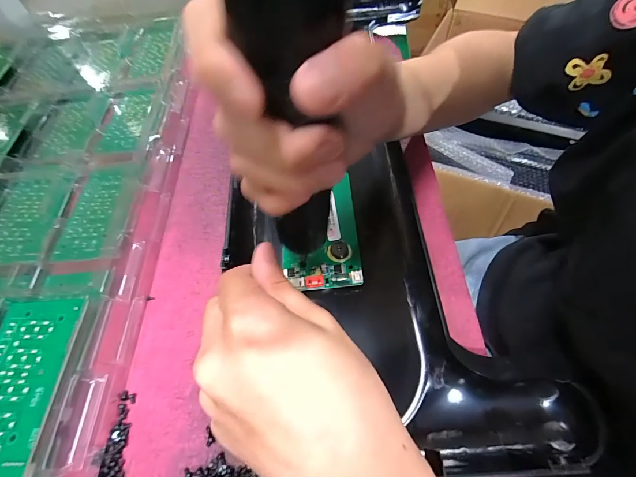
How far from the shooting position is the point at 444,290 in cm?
24.3

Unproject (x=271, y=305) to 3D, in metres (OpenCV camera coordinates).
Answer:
(-0.020, 0.028, 0.140)

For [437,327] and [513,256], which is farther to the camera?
[513,256]

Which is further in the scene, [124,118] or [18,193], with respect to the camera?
[124,118]

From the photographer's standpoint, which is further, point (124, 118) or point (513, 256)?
point (513, 256)

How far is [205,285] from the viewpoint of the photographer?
0.26 m

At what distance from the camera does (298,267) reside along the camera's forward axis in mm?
254

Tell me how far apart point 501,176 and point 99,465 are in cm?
78.2

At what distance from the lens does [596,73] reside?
0.797 feet

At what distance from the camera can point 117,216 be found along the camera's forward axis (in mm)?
290

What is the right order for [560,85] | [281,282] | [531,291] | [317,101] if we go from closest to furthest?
[317,101] < [281,282] < [560,85] < [531,291]

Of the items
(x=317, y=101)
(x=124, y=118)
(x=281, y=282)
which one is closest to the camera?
(x=317, y=101)

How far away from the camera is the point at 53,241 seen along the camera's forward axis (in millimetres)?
282

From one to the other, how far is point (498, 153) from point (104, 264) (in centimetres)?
83.8

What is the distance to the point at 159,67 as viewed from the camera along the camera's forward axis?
1.282 feet

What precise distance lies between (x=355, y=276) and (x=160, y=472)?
173 mm

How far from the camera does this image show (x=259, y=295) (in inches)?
5.66

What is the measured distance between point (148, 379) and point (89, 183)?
196 millimetres

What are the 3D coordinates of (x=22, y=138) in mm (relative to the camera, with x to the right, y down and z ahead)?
(-307, -103, 342)

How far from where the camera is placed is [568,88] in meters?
0.26

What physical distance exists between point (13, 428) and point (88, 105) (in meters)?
0.32

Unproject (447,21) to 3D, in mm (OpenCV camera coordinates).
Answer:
(344, -575, 875)

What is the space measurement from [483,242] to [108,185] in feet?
1.61
